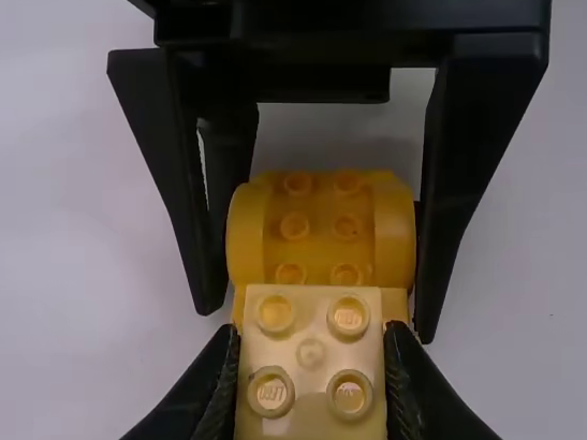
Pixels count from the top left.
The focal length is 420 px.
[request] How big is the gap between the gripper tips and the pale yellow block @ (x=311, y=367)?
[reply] Looks like 0.007 m.
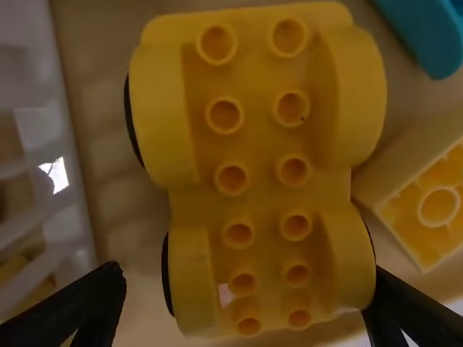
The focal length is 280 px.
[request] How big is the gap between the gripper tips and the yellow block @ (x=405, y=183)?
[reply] Looks like 0.060 m.
